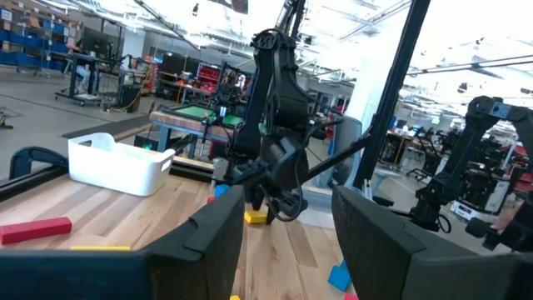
**Which way is the red bar at (x=22, y=232), left or right of the gripper jaws?**
Left.

**right of the claw: the small blue block at (x=339, y=279)?**
Yes.

**if the hand moves 300 mm straight ahead, does it still fall short of the red bar at (x=22, y=232)**
No.

**Along the gripper's pointing direction, how far is the fingertip plane from the small blue block at (x=339, y=279)?**
Approx. 240 mm.

